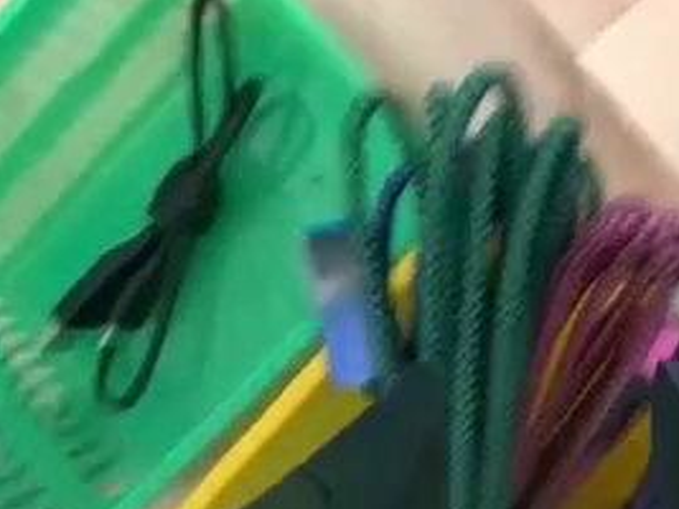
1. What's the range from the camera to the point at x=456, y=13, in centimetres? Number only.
22.6
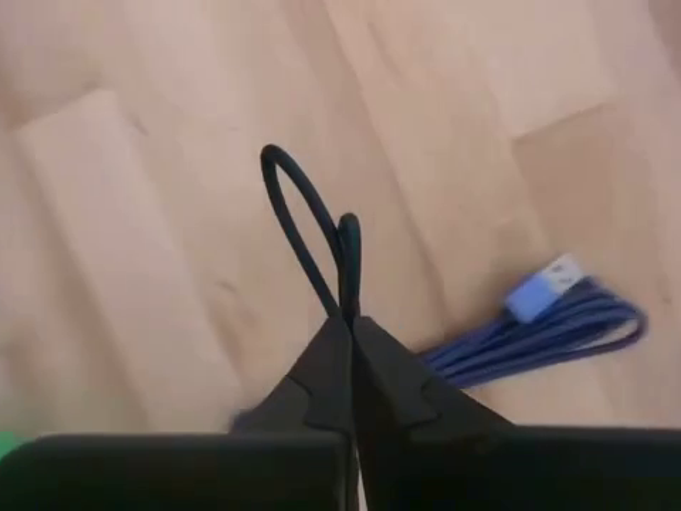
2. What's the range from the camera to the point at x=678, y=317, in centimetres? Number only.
19.3
